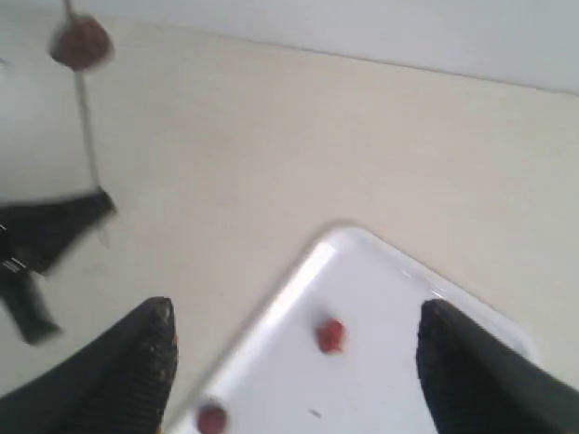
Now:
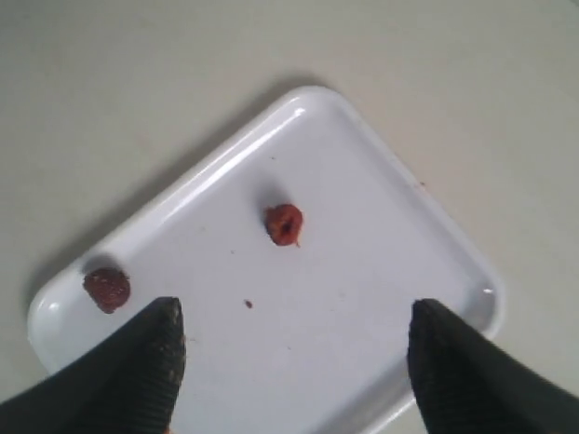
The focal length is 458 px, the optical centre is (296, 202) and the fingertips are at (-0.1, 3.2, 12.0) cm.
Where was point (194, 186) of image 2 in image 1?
[265, 325]
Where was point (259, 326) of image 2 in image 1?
[323, 431]
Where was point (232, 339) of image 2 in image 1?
out of view
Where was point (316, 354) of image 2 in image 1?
out of view
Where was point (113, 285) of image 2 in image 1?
[214, 419]
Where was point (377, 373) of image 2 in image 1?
out of view
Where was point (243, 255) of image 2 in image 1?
[305, 371]
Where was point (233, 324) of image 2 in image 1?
out of view
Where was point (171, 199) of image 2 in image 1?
[252, 340]
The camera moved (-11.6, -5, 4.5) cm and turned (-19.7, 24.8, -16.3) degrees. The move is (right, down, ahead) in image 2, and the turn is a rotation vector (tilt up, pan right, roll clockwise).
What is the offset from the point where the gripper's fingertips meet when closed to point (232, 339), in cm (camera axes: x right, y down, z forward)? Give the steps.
Match in image 1: out of view, so can't triangulate
Depth by eye ≈ 29.8 cm
Right of the camera = (x - centre x) * depth / focal length = (232 - 296) * 29.8 / 458 = -4.2 cm
Down from the camera = (y - centre y) * depth / focal length = (339 - 202) * 29.8 / 458 = 8.9 cm
Offset = (right, down, depth) - fingertips = (-4.2, 8.9, 29.8) - (-0.1, 3.2, 12.0) = (-4.1, 5.7, 17.8) cm
Is that point where the fingertips would close? no
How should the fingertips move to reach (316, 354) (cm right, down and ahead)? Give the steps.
Match in image 1: out of view, so can't triangulate
Depth by eye ≈ 29.1 cm
Right of the camera = (x - centre x) * depth / focal length = (316 - 296) * 29.1 / 458 = 1.3 cm
Down from the camera = (y - centre y) * depth / focal length = (354 - 202) * 29.1 / 458 = 9.7 cm
Offset = (right, down, depth) - fingertips = (1.3, 9.7, 29.1) - (-0.1, 3.2, 12.0) = (1.4, 6.5, 17.1) cm
Is that point where the fingertips would close? no
